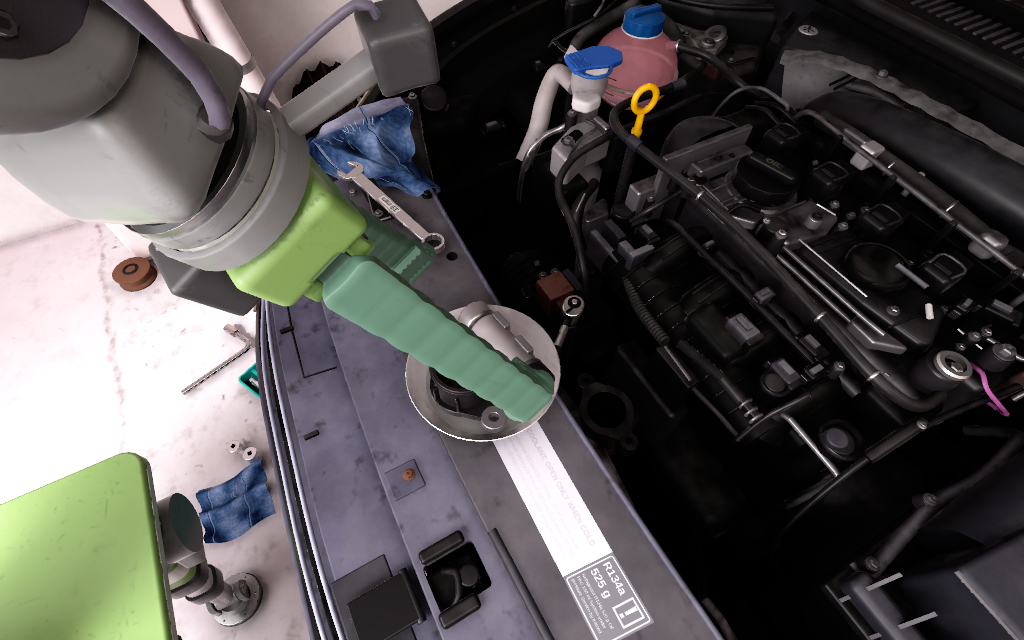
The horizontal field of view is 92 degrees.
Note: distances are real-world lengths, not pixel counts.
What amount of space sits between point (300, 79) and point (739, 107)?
1381mm

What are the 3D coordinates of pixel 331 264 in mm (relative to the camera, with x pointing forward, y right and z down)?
(217, -79, -24)

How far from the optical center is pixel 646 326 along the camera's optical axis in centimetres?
63.2

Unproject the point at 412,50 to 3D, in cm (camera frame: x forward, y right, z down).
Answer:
(17.7, -3.6, -9.6)

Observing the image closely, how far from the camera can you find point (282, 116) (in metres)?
0.18

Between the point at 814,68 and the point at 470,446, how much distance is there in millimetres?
787

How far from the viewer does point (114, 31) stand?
0.12 meters

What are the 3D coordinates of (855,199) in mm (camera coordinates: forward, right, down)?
(668, 462, -162)

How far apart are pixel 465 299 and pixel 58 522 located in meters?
0.60

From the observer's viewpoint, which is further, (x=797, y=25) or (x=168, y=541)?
(x=797, y=25)

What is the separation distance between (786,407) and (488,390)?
1.234 ft

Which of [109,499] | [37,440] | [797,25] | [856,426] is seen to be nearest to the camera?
[856,426]

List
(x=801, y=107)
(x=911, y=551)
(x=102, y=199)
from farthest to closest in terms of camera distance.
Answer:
1. (x=801, y=107)
2. (x=911, y=551)
3. (x=102, y=199)

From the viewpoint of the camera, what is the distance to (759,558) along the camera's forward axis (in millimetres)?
707

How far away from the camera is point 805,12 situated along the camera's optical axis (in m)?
0.86

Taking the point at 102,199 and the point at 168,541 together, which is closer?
the point at 102,199

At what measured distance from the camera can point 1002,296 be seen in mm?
565

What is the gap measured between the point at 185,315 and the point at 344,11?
5.088 ft

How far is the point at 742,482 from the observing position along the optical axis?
2.231 feet

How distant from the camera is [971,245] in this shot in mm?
568

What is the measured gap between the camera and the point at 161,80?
0.14 m

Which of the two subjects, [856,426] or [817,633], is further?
[856,426]

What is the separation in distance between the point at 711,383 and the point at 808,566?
21.6 cm
